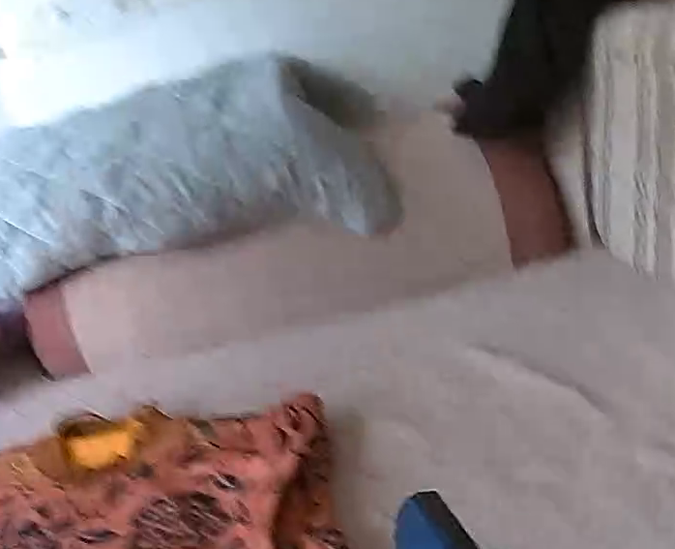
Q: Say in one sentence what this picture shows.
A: A blurry view of pale fabric surfaces with a grey cloth item lying across the upper left and an orange patterned cloth at the lower left.
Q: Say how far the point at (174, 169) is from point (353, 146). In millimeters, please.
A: approx 237 millimetres
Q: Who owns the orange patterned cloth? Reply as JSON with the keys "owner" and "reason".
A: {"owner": null, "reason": "The photo doesn't show who owns the cloth, so I can't tell."}
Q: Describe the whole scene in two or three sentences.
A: The blurry photo looks down on light-coloured fabric surfaces, with a rumpled grey cloth item at the upper left and an orange cloth with dark patterns at the lower left. Something yellow lies on the orange cloth, and a blue object with a dark edge pokes in at the bottom. At the upper right there is something dark beside a striped, cream-coloured fabric surface.
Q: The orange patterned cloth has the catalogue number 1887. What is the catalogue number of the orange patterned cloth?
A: It is 1887.
